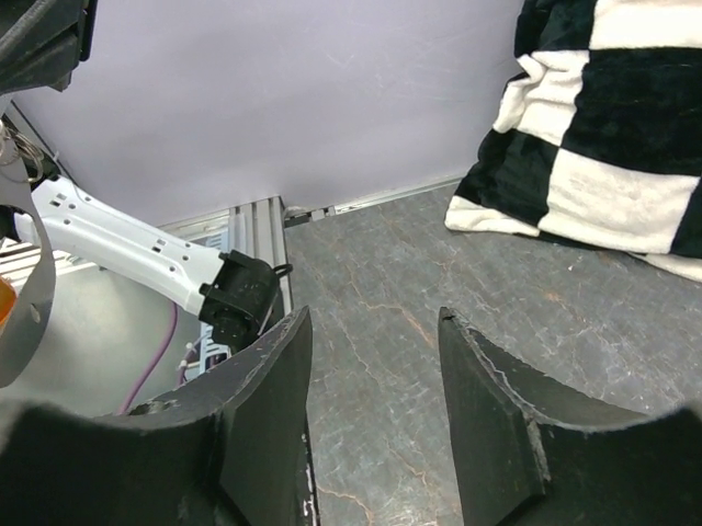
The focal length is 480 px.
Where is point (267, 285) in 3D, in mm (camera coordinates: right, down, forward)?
(-92, 25, 537)

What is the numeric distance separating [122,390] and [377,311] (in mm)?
343

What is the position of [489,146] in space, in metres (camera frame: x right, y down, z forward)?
(0.206, -0.172, 0.689)

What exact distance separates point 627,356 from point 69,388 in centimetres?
69.7

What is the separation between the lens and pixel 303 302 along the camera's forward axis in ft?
2.19

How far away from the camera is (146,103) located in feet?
2.31

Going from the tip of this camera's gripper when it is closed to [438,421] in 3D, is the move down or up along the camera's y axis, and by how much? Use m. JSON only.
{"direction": "down", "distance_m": 0.157}

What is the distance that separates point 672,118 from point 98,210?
2.039 ft

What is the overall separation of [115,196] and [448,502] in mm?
688

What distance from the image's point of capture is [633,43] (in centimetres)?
49.6

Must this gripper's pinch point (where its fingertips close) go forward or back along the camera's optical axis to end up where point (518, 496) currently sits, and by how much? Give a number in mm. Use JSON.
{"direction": "back", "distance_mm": 86}

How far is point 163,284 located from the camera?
50.6 centimetres

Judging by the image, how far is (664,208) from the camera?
540 millimetres

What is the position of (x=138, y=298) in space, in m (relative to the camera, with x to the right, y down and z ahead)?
(-0.317, 0.054, 0.731)

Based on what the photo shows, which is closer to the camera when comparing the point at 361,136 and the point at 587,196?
the point at 587,196

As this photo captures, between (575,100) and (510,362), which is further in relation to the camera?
(575,100)

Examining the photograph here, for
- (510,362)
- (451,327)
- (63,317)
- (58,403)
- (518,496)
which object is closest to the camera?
(518,496)

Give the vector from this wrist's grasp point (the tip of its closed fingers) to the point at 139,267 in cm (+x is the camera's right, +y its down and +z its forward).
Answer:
(-22.4, -1.2, 35.2)

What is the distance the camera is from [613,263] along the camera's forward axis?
0.61m

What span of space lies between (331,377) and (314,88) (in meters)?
0.43

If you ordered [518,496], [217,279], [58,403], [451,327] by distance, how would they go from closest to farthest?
[518,496] → [451,327] → [217,279] → [58,403]

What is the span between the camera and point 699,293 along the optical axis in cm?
55.2

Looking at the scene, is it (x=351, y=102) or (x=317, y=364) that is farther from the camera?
(x=351, y=102)

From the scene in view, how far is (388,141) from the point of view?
2.624 ft

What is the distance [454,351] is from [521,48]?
0.62 meters

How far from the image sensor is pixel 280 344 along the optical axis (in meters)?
0.11

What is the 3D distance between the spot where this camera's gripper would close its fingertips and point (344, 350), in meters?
0.46
